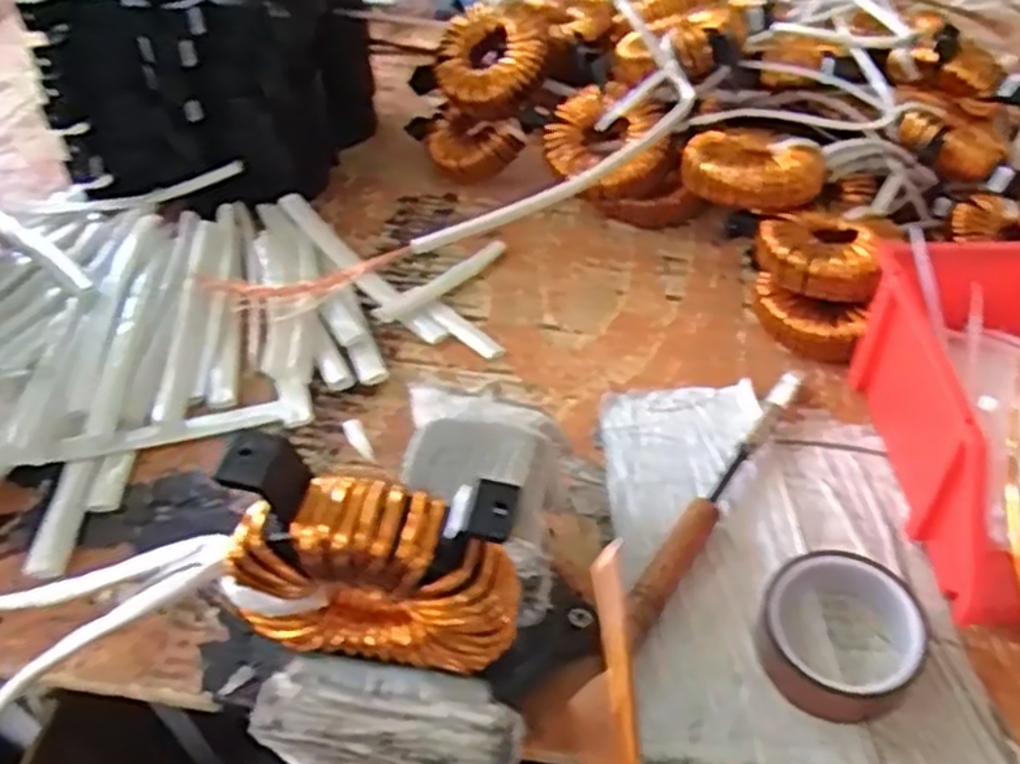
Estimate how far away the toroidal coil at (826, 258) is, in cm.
68.1
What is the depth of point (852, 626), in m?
0.481
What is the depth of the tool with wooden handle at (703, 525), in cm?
57.1
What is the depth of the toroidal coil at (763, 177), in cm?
71.2
